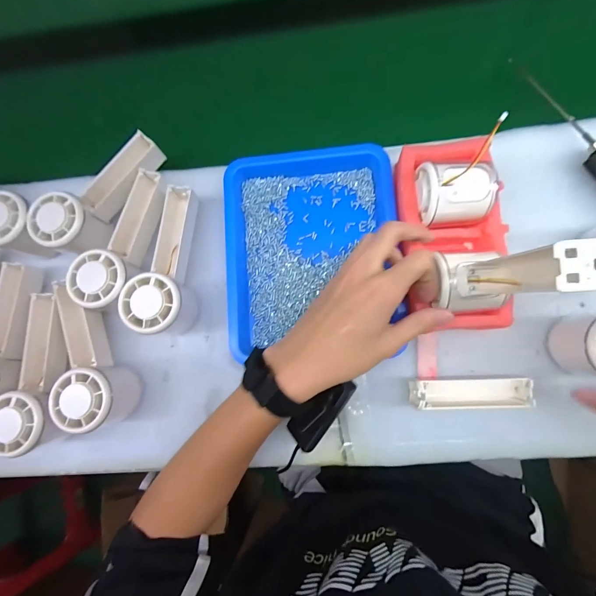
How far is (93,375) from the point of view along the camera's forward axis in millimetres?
281

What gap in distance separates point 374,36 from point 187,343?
2.056 ft

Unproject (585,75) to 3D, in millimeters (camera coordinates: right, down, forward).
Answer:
(454, -350, 493)

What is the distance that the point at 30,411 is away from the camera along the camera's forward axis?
28.1cm

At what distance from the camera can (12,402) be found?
285 millimetres

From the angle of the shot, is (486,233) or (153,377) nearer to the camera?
(486,233)

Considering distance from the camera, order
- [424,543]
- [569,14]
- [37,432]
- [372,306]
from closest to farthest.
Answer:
[372,306] → [37,432] → [424,543] → [569,14]

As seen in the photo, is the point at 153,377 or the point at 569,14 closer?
the point at 153,377

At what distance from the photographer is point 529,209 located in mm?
339

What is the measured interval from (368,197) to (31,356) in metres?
0.379

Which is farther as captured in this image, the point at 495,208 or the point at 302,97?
the point at 302,97

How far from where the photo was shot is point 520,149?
0.345m

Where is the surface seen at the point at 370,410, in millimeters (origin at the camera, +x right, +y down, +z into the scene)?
(73, 114, 315)

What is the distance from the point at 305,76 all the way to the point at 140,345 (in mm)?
536

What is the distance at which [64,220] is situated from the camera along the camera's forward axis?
303mm

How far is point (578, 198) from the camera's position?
12.52 inches

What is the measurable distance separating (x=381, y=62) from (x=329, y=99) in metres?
0.118

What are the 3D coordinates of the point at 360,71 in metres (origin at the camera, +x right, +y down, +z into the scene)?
(0.117, -0.427, 0.591)

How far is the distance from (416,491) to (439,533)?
0.140 ft

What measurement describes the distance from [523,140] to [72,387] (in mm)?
522

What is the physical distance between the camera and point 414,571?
232 millimetres

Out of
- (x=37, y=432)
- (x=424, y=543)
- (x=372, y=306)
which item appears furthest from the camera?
(x=424, y=543)

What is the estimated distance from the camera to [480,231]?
11.43 inches
